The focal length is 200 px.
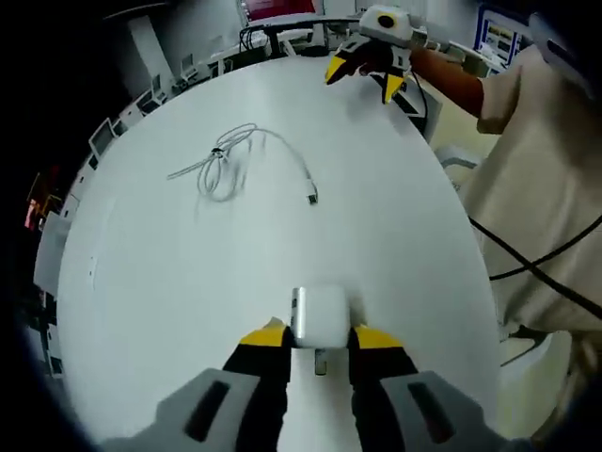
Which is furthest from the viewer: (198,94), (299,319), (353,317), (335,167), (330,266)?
(198,94)

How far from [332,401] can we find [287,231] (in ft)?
0.49

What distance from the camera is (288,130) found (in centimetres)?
24.5

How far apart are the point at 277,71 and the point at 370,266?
53.9cm

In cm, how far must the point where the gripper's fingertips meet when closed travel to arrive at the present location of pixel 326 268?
4.1

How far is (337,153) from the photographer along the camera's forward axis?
8.34 inches

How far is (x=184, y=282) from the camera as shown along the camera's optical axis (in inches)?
6.47

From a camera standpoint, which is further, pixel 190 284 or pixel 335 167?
pixel 335 167

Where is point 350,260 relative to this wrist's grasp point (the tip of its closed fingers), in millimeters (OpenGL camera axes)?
(31, 28, -33)

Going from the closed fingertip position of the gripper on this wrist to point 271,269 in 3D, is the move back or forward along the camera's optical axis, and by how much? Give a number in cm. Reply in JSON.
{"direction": "forward", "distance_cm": 3.8}

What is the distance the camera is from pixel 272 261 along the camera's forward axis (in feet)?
0.54

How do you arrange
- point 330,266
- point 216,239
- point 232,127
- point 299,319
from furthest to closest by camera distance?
point 232,127 > point 216,239 > point 330,266 > point 299,319

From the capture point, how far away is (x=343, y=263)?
15.7 centimetres

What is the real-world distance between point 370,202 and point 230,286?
147 mm

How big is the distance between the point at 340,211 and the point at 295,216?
1.63 inches

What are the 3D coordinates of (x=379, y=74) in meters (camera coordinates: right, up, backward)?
(0.236, 0.578, -0.532)

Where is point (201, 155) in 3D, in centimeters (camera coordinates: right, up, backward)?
(-17.4, 11.7, -25.2)

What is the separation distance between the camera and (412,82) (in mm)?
371

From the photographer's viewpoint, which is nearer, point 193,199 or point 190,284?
point 190,284

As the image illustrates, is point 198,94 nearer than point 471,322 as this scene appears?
No

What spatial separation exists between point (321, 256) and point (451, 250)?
0.12 metres

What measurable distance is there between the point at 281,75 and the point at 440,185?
0.44m

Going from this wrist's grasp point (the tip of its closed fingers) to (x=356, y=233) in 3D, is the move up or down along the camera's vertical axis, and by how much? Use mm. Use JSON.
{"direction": "up", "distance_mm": 50}

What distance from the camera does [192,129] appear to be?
306mm

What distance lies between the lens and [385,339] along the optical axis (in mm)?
85

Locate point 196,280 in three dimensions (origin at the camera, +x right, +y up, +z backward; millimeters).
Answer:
(-117, -47, -165)

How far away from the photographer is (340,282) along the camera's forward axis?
0.495 ft
